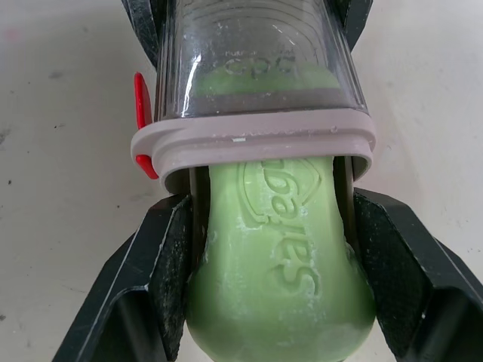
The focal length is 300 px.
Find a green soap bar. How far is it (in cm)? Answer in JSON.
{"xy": [280, 286], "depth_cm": 6.8}
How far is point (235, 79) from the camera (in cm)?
7.9
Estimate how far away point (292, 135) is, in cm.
7.3
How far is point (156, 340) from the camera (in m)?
0.063
